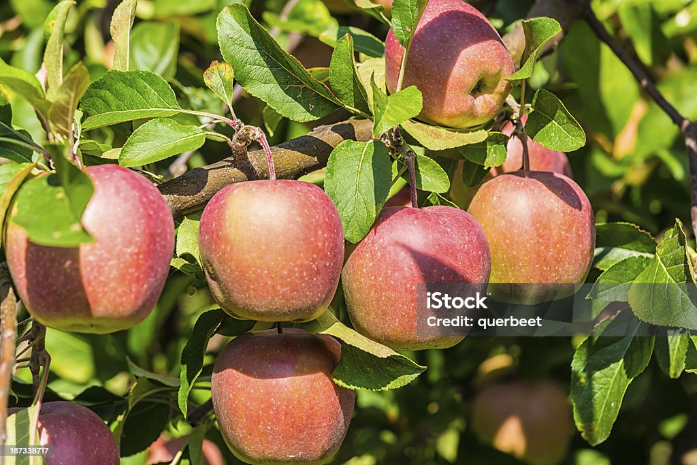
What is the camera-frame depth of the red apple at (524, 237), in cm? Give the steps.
Edge pixels: (531, 171), (531, 305)
True size parallel to the image plane ≈ 6.8 cm
Size in pixels = 305 - 171 = 134 px
Focal length ≈ 2470 px
Distance = focal length * true size / size in pixels = 2470 * 6.8 / 134 = 125.3 cm
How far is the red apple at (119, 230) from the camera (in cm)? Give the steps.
Edge pixels: (5, 245), (175, 245)
True size parallel to the image plane ≈ 7.8 cm
Size in pixels = 175 - 5 = 170 px
Distance = focal length * true size / size in pixels = 2470 * 7.8 / 170 = 113.3 cm
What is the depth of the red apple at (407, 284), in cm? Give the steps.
Edge pixels: (341, 277), (489, 277)
True size parallel to the image plane ≈ 7.3 cm
Size in pixels = 489 - 341 = 148 px
Distance = focal length * true size / size in pixels = 2470 * 7.3 / 148 = 121.8 cm
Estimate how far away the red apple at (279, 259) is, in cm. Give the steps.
Edge pixels: (198, 248), (344, 248)
True size parallel to the image plane ≈ 6.9 cm
Size in pixels = 344 - 198 = 146 px
Distance = focal length * true size / size in pixels = 2470 * 6.9 / 146 = 116.7 cm
